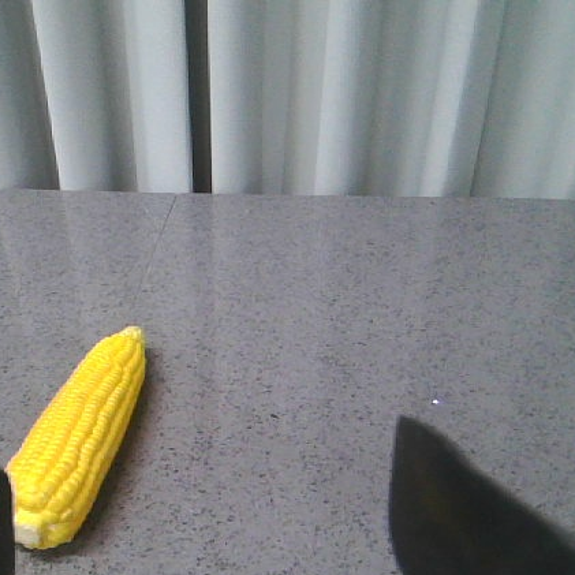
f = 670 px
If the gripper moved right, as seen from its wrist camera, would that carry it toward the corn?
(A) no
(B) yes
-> A
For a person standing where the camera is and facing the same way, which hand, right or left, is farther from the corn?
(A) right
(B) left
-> A
